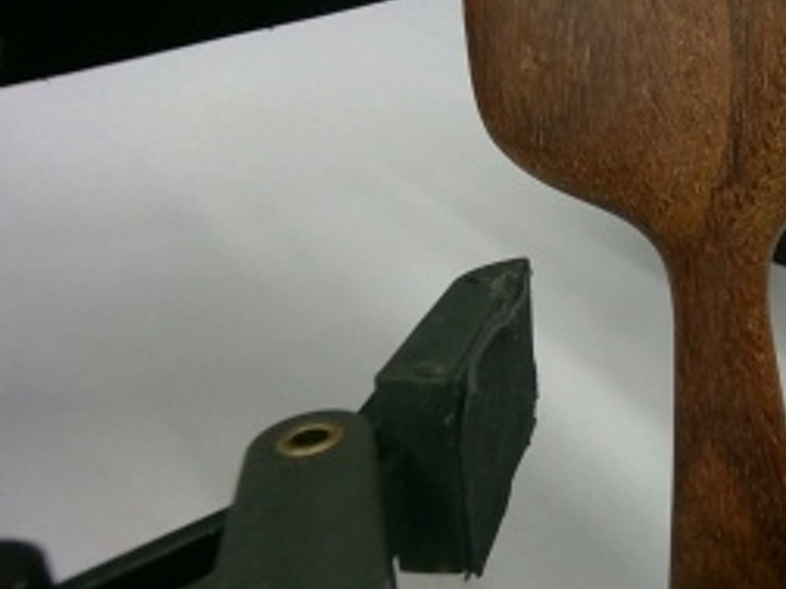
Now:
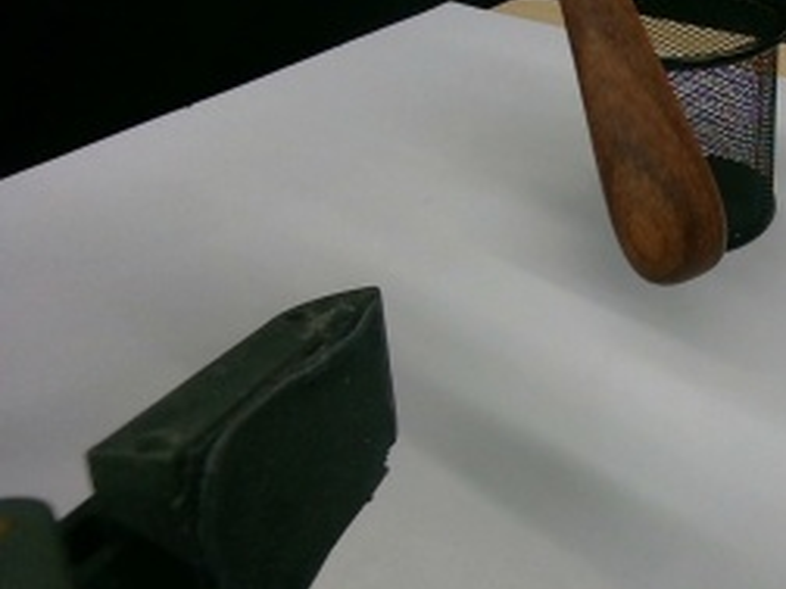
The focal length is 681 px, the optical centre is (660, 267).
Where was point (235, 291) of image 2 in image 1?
[309, 234]
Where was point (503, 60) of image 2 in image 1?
hidden
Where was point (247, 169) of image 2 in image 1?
[329, 105]
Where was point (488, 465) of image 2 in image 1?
[583, 478]
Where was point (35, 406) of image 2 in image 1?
[87, 326]
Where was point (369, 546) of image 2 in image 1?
hidden
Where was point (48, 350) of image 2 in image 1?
[105, 266]
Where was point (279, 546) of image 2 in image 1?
on the gripper
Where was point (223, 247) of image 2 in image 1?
[298, 184]
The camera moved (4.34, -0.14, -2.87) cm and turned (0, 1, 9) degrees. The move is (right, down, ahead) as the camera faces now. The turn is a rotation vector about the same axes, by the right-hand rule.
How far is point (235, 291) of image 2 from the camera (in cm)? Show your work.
Same point in image 1: (309, 234)
Lens distortion: small
Without the rotation = (309, 234) rotated by (0, -1, -9) degrees = (293, 290)
Parallax in x = 293 − 235 = 58 px
Pixels from centre = 293 − 660 = -367 px
Depth = (focal length × move right − pixels from centre × move ahead) ÷ parallax = (681 × 4.34 − (-367) × (-2.87)) ÷ 58 = (2955.54 − 1053.29) ÷ 58 = 1902.25 ÷ 58 = 32.8 cm
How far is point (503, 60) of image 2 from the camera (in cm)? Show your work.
Same point in image 1: hidden, so can't triangulate
Depth by eye ≈ 51.2 cm
